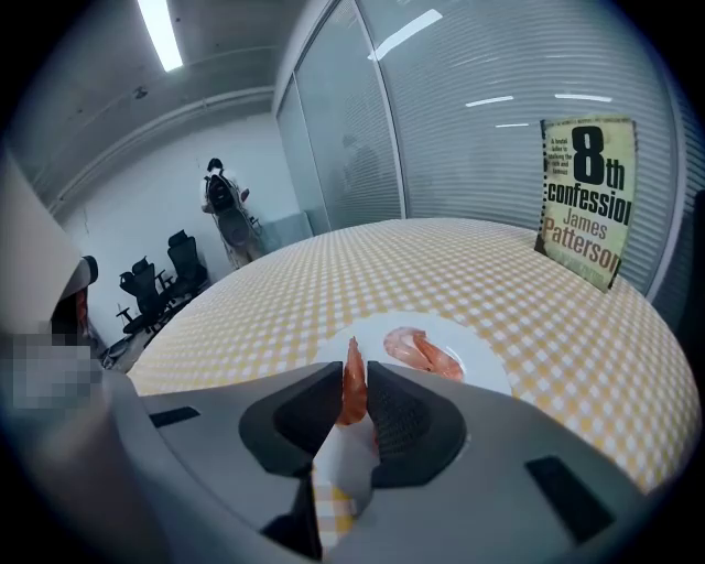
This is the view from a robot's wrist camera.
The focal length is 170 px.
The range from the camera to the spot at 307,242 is 23.7 inches.
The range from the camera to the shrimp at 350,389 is 3.8 inches.
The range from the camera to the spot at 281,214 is 94.5 inches.
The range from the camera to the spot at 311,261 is 16.0 inches.
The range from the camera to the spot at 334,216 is 62.6 inches.
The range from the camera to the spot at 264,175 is 83.1 inches.
